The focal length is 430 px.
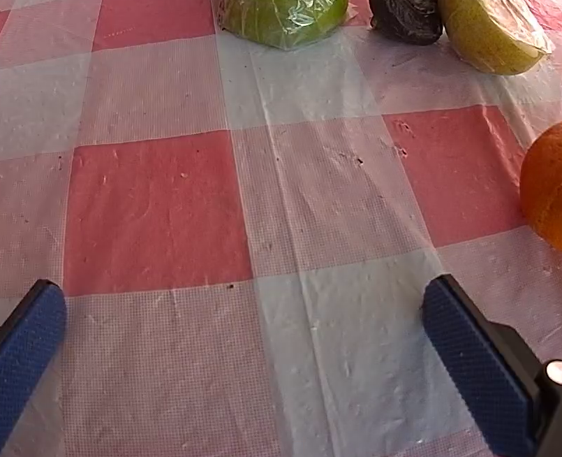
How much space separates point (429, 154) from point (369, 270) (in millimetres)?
52

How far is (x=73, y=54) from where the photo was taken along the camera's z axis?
164 millimetres

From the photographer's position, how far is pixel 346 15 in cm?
18.5

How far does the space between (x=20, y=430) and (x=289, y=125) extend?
13.3cm

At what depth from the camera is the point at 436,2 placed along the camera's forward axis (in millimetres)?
163

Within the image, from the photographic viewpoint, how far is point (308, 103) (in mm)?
156

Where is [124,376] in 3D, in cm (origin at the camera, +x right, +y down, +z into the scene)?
(-4.1, 4.1, 10.6)

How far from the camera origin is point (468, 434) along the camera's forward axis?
0.340 ft

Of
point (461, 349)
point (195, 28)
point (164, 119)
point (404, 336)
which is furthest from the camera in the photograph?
point (195, 28)

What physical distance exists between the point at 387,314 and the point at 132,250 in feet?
0.252

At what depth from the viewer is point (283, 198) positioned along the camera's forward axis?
13.6 centimetres

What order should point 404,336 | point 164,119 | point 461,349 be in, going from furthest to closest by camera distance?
point 164,119 > point 404,336 > point 461,349

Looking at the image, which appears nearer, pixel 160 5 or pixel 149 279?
pixel 149 279

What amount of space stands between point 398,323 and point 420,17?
12.5 cm

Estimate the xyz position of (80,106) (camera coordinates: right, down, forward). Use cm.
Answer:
(-7.8, -4.6, 14.9)

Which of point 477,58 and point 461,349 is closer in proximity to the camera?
point 461,349

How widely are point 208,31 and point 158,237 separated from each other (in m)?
0.102

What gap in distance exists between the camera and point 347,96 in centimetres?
15.9

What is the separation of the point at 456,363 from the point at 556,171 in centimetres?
6.4

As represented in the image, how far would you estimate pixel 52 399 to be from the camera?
0.101 m

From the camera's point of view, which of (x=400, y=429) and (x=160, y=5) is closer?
(x=400, y=429)

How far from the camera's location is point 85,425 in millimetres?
99

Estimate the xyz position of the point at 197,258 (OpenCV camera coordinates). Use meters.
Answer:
(-0.024, 0.009, 0.124)
